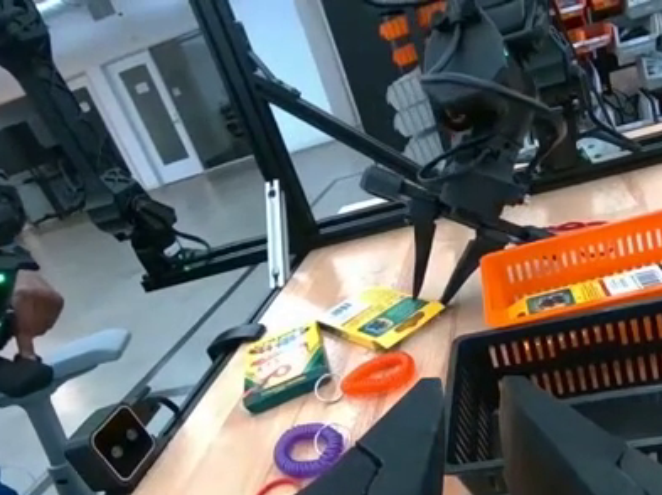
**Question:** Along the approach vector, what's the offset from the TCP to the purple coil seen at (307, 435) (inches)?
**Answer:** 9in

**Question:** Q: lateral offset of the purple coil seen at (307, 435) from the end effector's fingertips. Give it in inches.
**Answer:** 3in to the left

